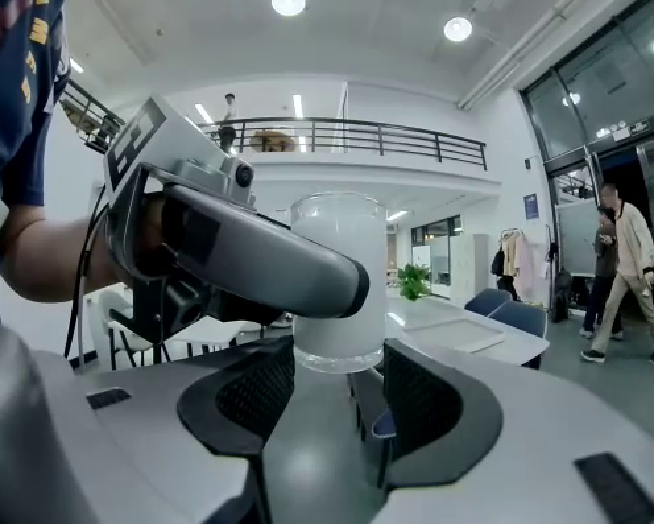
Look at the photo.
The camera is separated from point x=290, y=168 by 119.8 inches.
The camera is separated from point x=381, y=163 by 120.0 inches.
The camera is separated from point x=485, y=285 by 148.4 inches.
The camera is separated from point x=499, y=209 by 132.6 inches.
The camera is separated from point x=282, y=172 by 119.8 inches.
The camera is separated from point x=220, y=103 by 154.7 inches.
